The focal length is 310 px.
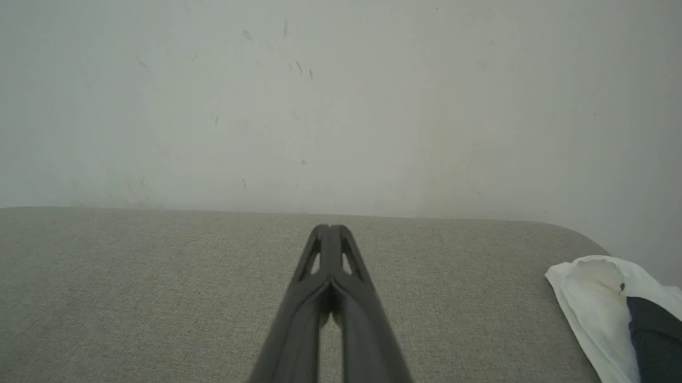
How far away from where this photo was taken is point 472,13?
0.450 meters

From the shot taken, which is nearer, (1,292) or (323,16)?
(1,292)

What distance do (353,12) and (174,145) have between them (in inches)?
15.82

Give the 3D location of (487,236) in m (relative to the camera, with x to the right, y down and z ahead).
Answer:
(0.194, 0.060, 0.413)

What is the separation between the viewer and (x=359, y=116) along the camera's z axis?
1.739ft

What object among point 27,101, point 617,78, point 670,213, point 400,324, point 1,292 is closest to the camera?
point 400,324

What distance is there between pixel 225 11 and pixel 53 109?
0.427 m

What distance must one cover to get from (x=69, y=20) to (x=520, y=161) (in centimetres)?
80.0

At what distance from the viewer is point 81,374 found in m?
0.222

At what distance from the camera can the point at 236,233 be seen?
0.420 meters

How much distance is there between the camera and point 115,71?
1.824ft

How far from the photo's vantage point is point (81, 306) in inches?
11.27

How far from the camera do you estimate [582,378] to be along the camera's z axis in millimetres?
221

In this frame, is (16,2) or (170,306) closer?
(170,306)

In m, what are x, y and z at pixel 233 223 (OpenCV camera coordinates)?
(-0.158, 0.047, 0.452)

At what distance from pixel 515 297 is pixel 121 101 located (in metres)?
0.700

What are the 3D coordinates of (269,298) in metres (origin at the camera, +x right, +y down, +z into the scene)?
(-0.070, 0.104, 0.294)

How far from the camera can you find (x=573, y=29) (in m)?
0.438

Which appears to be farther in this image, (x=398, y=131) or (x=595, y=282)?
(x=398, y=131)

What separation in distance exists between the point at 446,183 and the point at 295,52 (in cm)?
33.1

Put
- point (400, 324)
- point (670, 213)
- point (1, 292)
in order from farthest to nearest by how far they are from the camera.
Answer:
1. point (670, 213)
2. point (1, 292)
3. point (400, 324)

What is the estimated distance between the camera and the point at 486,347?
245 millimetres

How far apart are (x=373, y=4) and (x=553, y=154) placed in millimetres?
365
